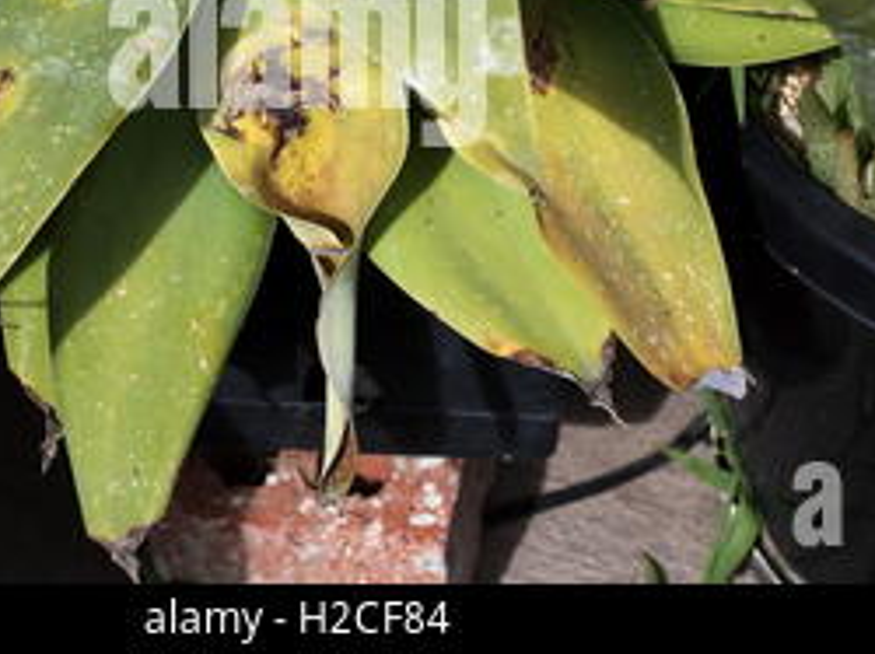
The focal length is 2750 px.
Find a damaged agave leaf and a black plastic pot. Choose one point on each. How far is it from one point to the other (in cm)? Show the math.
Damaged agave leaf: at (33, 82), depth ≈ 96.8 cm
Black plastic pot: at (390, 379), depth ≈ 111.4 cm
Offset in the image plane ≈ 17.7 cm
Depth offset = 111.4 − 96.8 = 14.6 cm
Straight-line distance = √(offset in the image plane² + depth offset²) = √(17.7² + 14.6²) = 22.9 cm
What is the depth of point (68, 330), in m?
1.00
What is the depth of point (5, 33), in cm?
97.7
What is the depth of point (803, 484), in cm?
115.4
